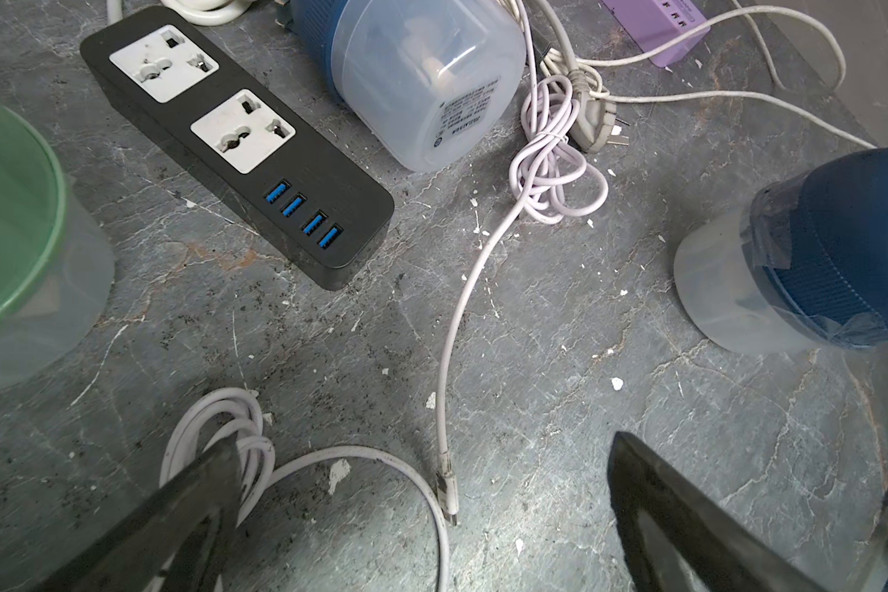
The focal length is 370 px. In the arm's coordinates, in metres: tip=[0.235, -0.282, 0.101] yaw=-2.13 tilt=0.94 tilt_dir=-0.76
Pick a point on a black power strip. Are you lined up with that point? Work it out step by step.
Black power strip: at (288, 182)
Spot straight below the gripper: (375, 454)
Error right in the picture ≈ -0.052 m
Error up in the picture ≈ 0.106 m
Picture right, in the arm's axes = (cos(yaw), sin(yaw)) = (cos(-2.13), sin(-2.13)) = (-0.531, -0.848)
Picture up, in the arm's axes = (-sin(yaw), cos(yaw)) = (0.848, -0.531)
Move = error right × picture right + error up × picture up = -0.052 × (-0.531, -0.848) + 0.106 × (0.848, -0.531) = (0.117, -0.012) m
Target = tip + move = (0.235, -0.282) + (0.117, -0.012) = (0.352, -0.294) m
Length of the move = √(0.117² + (-0.012)²) = 0.118 m
Lined up (within 0.02 m)? 0.118 ≥ 0.02, so no
